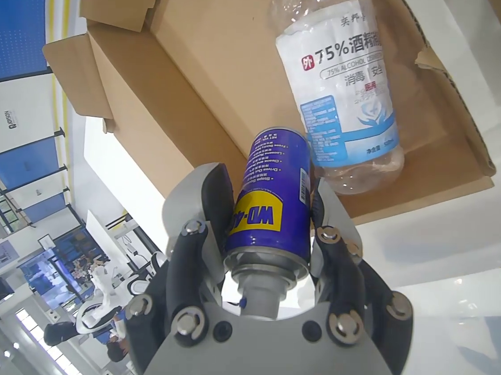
* **the can aperture needed:** 3.9cm
* **depth of the can:** 10.6cm
